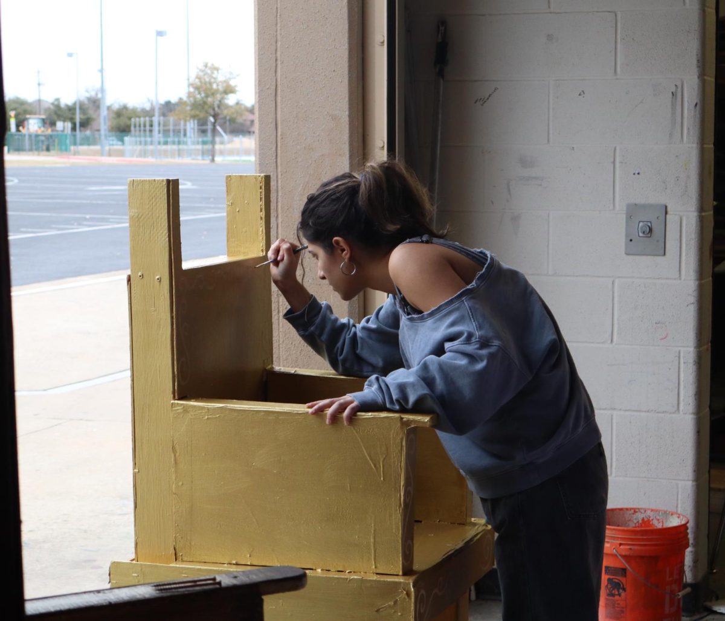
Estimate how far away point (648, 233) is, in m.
3.225
